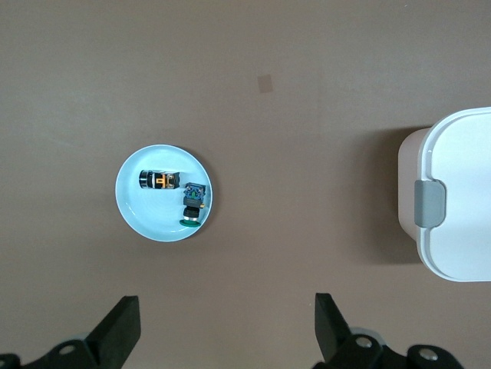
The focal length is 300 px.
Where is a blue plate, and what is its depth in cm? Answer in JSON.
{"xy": [152, 211], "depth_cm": 57.8}
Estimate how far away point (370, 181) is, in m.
0.545
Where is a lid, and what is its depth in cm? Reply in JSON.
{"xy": [453, 203], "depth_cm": 39.1}
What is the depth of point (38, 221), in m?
0.600
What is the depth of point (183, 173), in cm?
56.1
